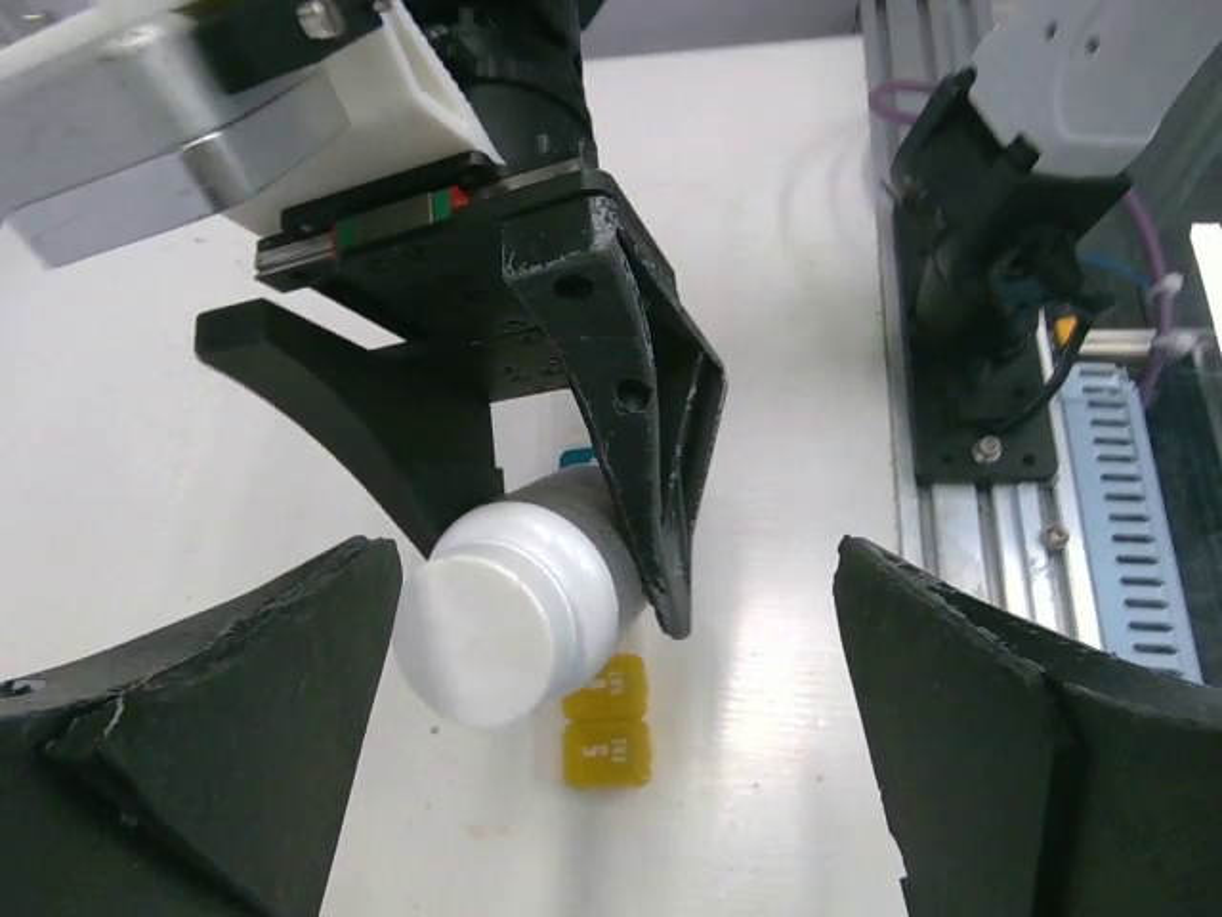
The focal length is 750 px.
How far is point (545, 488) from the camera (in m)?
0.199
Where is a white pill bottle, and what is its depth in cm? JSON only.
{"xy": [524, 600], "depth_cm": 15.7}
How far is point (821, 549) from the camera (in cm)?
38.8
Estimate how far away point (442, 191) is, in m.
0.145
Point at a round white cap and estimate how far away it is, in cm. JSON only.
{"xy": [485, 635], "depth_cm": 15.9}
